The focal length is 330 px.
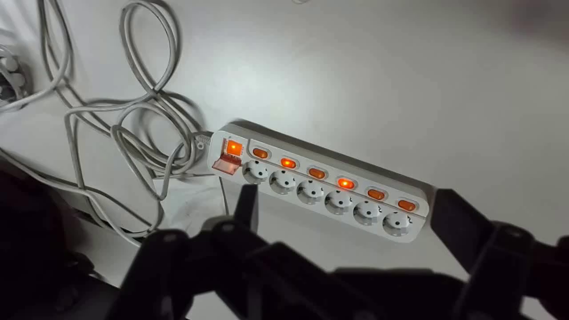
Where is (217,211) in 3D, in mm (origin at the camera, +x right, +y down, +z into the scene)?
(-119, 87, 561)

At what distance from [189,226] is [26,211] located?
12.37 inches

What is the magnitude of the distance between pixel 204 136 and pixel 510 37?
0.41 meters

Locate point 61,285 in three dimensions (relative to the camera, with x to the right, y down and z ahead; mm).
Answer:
(-474, 262, 689)

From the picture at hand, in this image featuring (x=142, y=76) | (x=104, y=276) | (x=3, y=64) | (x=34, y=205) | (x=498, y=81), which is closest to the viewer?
(x=498, y=81)

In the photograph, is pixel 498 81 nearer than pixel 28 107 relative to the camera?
Yes

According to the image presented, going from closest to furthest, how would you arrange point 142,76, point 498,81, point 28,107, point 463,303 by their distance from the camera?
point 463,303 → point 498,81 → point 142,76 → point 28,107

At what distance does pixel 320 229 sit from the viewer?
52.9cm

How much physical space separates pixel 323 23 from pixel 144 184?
328mm

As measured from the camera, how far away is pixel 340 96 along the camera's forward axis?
0.44 m

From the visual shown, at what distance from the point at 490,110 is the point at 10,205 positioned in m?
0.80

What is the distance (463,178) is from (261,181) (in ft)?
0.92

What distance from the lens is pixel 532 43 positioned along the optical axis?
0.36 m

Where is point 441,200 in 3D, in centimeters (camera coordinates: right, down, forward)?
(7.3, 1.8, 15.3)

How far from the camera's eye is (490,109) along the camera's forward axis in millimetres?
398

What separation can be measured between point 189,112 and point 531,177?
1.577 ft

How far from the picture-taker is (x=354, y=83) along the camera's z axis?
1.396 feet

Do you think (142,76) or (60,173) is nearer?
(142,76)

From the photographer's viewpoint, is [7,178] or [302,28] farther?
[7,178]

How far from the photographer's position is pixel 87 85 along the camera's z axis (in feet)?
1.74

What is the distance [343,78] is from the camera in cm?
42.7

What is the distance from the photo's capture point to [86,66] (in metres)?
0.52

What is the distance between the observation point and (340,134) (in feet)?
1.50
